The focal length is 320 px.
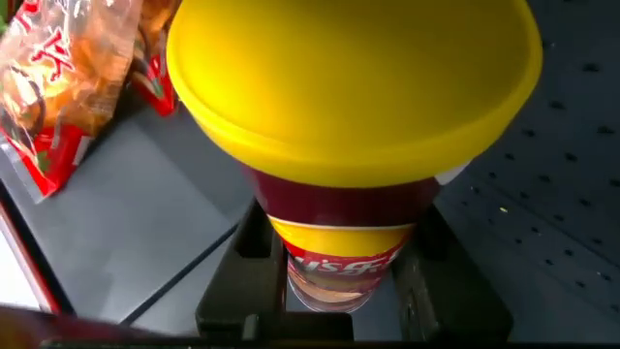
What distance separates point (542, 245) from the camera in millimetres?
240

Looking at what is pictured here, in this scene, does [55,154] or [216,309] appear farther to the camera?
[55,154]

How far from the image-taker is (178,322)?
24.3 centimetres

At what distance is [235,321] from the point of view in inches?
2.72

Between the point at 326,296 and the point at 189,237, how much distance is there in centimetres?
20.5

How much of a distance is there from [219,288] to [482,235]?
0.855 feet

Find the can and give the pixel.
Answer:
(354, 87)

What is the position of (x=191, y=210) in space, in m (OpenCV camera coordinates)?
(-0.104, 0.031, 0.293)

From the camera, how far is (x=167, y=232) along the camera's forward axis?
283 millimetres

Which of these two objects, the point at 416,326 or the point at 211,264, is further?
the point at 211,264

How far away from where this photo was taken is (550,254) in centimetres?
23.9

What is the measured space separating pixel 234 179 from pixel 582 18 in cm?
26.6

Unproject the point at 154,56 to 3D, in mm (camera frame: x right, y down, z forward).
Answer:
(-149, -120, 316)

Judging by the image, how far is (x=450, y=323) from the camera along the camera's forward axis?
0.068 metres

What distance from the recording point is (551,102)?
6.94 inches

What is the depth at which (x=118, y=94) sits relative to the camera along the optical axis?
31.3 cm

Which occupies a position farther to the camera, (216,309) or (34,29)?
(34,29)

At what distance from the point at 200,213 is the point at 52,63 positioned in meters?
0.177
